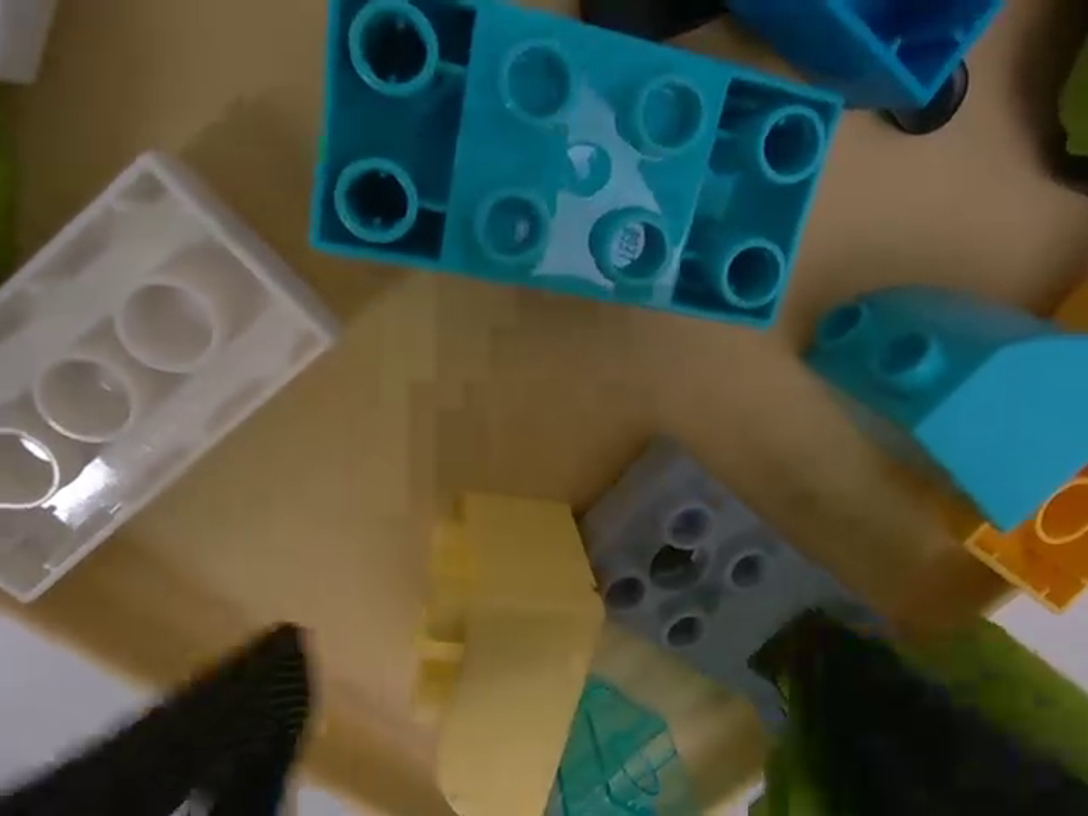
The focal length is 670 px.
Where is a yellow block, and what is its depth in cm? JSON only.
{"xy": [515, 612], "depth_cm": 10.0}
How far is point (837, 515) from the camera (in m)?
0.140
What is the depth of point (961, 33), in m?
0.080
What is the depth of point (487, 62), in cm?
8.0
